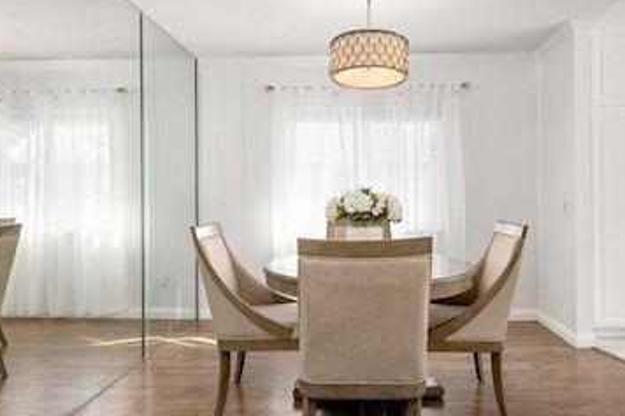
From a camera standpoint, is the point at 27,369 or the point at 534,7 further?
the point at 534,7

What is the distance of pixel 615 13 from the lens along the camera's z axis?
3803 mm

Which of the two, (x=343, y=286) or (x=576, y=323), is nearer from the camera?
(x=343, y=286)

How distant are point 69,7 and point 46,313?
1528 millimetres

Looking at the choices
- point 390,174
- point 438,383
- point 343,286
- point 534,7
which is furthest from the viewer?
point 390,174

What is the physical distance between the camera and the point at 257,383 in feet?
10.6

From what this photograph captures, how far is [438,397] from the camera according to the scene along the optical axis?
9.63 feet

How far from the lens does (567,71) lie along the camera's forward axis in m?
4.14

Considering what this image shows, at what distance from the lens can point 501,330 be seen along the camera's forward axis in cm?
260

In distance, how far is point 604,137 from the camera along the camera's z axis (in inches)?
161

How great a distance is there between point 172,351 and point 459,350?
85.2 inches

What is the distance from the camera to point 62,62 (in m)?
2.81

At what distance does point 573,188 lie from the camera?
160 inches

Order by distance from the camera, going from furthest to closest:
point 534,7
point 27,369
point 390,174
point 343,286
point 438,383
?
point 390,174 > point 534,7 > point 438,383 > point 27,369 > point 343,286

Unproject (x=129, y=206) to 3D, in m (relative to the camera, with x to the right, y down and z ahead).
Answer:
(-1.11, -0.01, 3.43)

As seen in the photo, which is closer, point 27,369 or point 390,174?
point 27,369

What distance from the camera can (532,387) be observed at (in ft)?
10.2

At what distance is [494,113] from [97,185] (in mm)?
3336

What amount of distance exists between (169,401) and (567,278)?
9.74 ft

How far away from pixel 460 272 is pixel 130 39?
2.47 meters

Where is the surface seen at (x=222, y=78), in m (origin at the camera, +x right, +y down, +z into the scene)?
(-0.80, -1.15, 5.00)

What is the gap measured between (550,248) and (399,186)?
4.37 ft

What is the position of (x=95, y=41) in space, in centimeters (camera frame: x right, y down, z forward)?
(-120, -93, 314)
